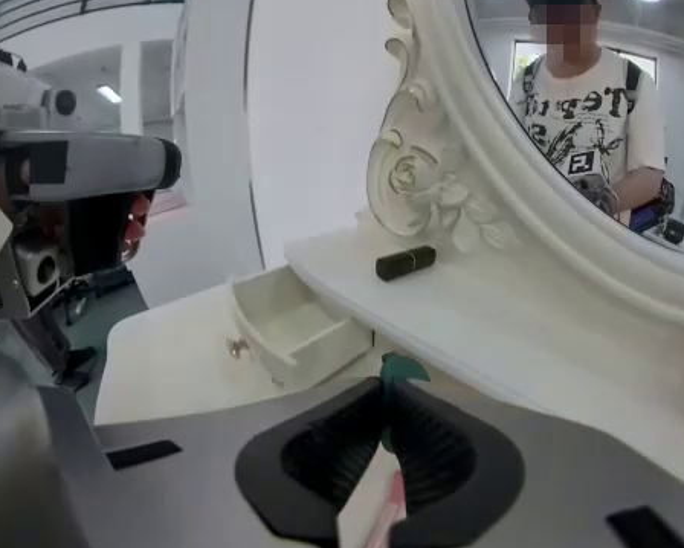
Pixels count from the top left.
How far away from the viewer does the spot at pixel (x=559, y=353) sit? About 128 millimeters from the camera.
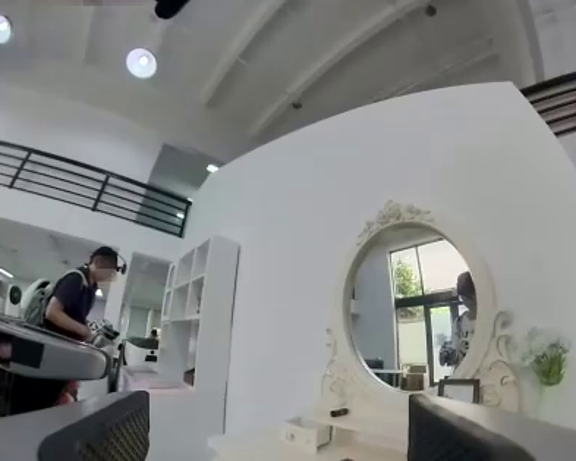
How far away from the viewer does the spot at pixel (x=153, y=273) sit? About 3478 millimeters from the camera.
